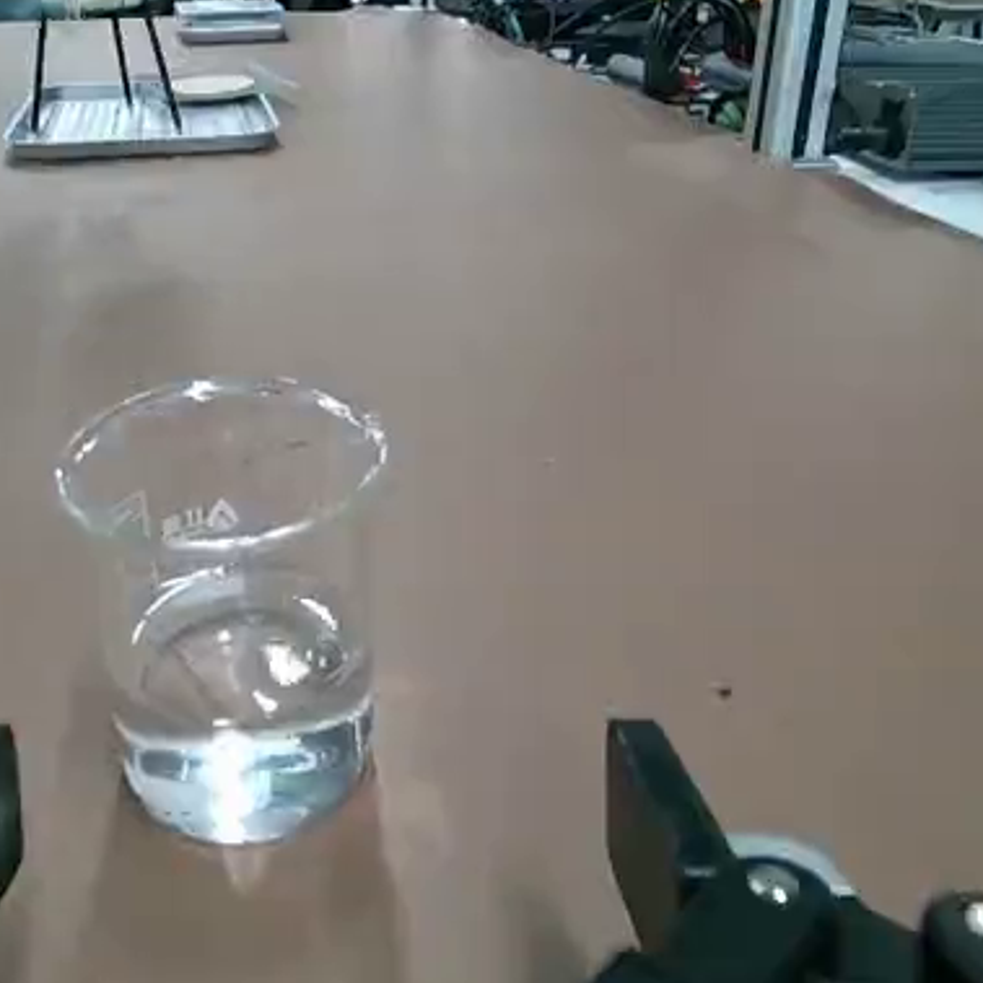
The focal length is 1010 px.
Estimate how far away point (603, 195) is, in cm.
61.1
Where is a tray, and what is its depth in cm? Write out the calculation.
Position in the image: (213, 125)
Edge pixels: (8, 126), (274, 110)
Apparent span = √((274 − 8)² + (126 − 110)²) = 266 px
Real span ≈ 20.6 cm
Distance from the camera = focal length × real span / apparent span = 1010 × 20.6 / 266 = 78.2 cm
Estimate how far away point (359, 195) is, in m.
0.614
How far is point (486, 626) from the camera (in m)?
0.248
